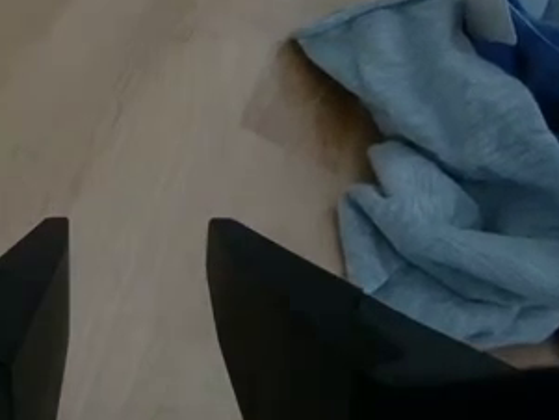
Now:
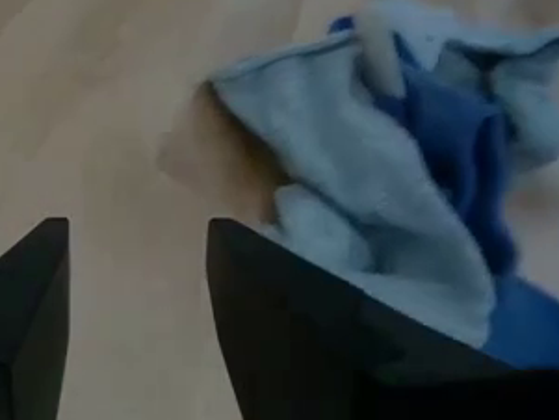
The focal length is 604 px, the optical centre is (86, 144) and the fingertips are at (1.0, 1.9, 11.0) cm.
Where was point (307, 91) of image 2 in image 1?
[402, 43]
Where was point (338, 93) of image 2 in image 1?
[438, 44]
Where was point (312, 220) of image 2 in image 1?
[412, 177]
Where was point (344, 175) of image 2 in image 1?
[447, 129]
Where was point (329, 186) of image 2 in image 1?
[431, 141]
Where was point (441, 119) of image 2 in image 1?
out of view
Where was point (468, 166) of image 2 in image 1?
out of view
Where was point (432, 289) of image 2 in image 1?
[553, 248]
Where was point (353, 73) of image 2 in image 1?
[454, 22]
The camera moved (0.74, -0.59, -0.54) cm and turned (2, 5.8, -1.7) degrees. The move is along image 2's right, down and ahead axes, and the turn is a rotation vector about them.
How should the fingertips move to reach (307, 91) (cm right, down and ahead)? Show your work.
Same point in image 1: (402, 43)
Lens distortion: small, but the point shifts too little to triangulate reliably
Estimated depth ≈ 25.1 cm
Right of the camera = (x - centre x) * depth / focal length = (307 - 86) * 25.1 / 604 = 9.2 cm
Down from the camera = (y - centre y) * depth / focal length = (91 - 144) * 25.1 / 604 = -2.2 cm
From the fingertips = (right, down, depth) - fingertips = (9.2, -2.2, 25.1) - (1.0, 1.9, 11.0) = (8.2, -4.1, 14.1) cm
Would the fingertips close on that exact spot? no
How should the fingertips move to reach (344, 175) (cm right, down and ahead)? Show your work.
Same point in image 1: (447, 129)
Lens distortion: small, but the point shifts too little to triangulate reliably
Estimated depth ≈ 22.6 cm
Right of the camera = (x - centre x) * depth / focal length = (344 - 86) * 22.6 / 604 = 9.7 cm
Down from the camera = (y - centre y) * depth / focal length = (175 - 144) * 22.6 / 604 = 1.2 cm
From the fingertips = (right, down, depth) - fingertips = (9.7, 1.2, 22.6) - (1.0, 1.9, 11.0) = (8.7, -0.7, 11.6) cm
Would the fingertips close on that exact spot? no
